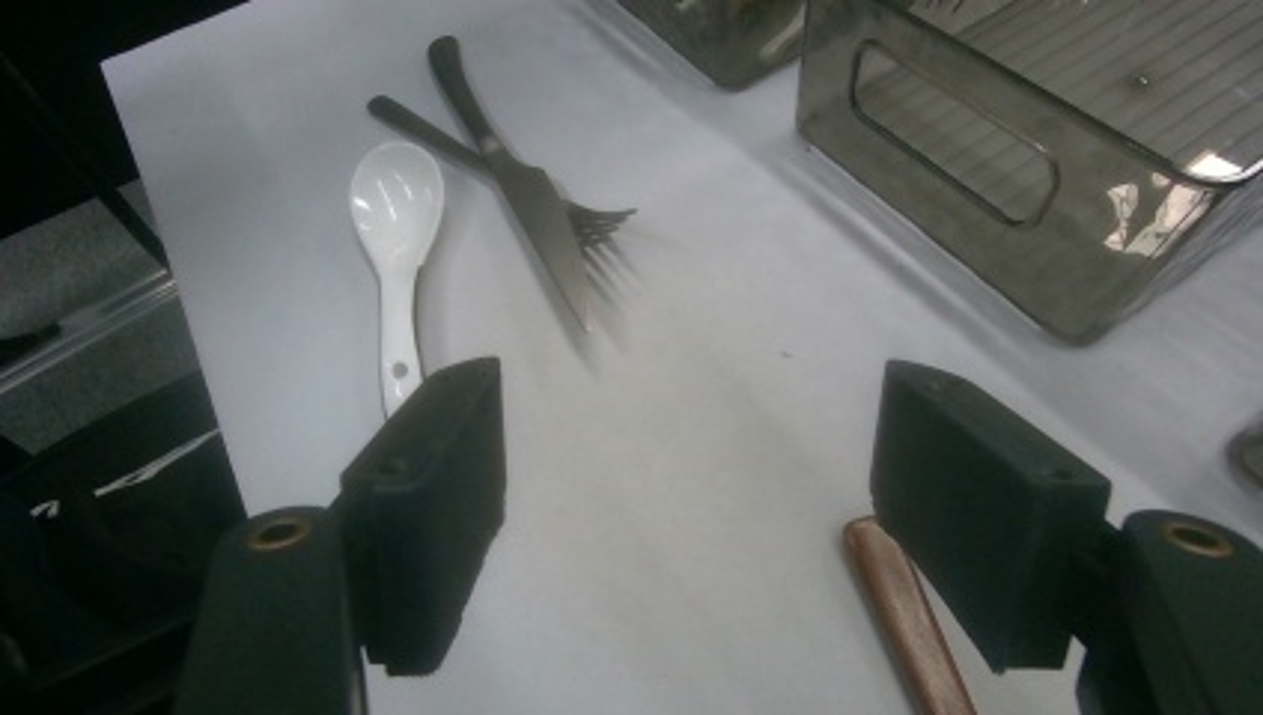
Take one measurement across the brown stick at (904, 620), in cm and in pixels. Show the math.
Real size ≈ 1.5 cm
Opposite edges: (882, 631), (931, 609)
Size in the image = sqrt((931 - 882)^2 + (631 - 609)^2) = 54 px
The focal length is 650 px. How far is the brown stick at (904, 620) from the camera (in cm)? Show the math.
Depth = focal length * real size / size in the image = 650 * 1.5 / 54 = 18.1 cm
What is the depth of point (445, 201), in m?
0.30
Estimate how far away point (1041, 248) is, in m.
0.20
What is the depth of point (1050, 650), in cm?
7.2
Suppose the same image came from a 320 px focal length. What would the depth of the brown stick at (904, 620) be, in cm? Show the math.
Depth = focal length * real size / size in the image = 320 * 1.5 / 54 = 8.9 cm
